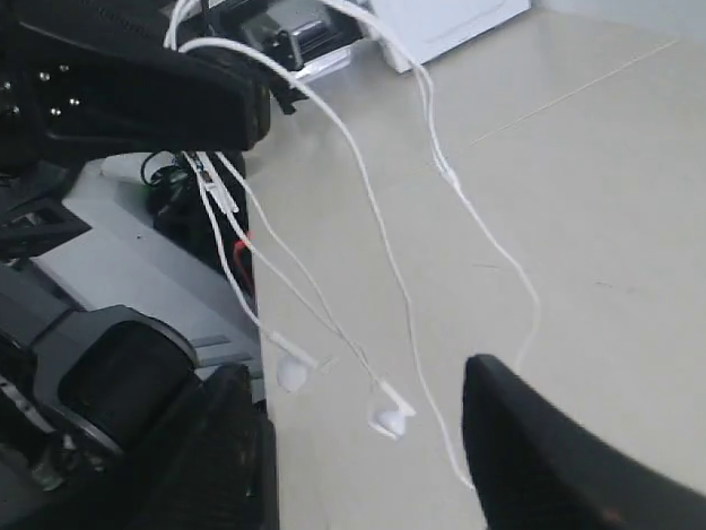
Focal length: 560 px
Input: In this picture, how far from the camera is the spot at pixel (471, 121)? Measure in centimeters. Round it.
Output: 88
Input: In this picture, how far from the camera is the spot at pixel (116, 201)? Measure in centimeters. Round it.
Output: 137
Input: In this picture, how far from the camera is the spot at pixel (528, 486)? Measure in centimeters. Round it.
Output: 8
